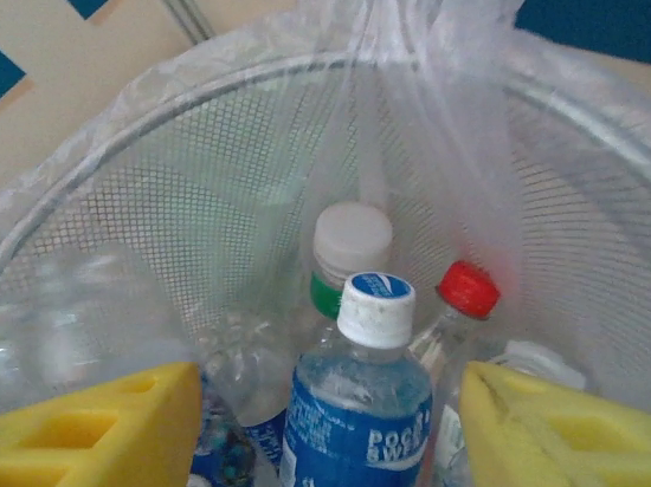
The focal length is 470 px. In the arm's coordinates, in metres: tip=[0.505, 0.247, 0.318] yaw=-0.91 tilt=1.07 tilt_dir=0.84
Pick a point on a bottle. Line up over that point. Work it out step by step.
Bottle: at (358, 421)
Spot straight below the gripper: (417, 452)
Offset right in the picture ≈ -0.019 m
Offset up in the picture ≈ 0.010 m
Picture right, in the arm's axes = (cos(yaw), sin(yaw)) = (cos(-0.91), sin(-0.91)) = (0.614, -0.790)
Picture up, in the arm's axes = (-sin(yaw), cos(yaw)) = (0.790, 0.614)
Move = offset right × picture right + offset up × picture up = -0.019 × (0.614, -0.790) + 0.010 × (0.790, 0.614) = (-0.004, 0.021) m
New position = tip + move = (0.505, 0.247) + (-0.004, 0.021) = (0.501, 0.268) m
Distance to move = √((-0.004)² + 0.021²) = 0.021 m
Lined up to begin with (within 0.02 m)? 0.021 ≥ 0.02, so no
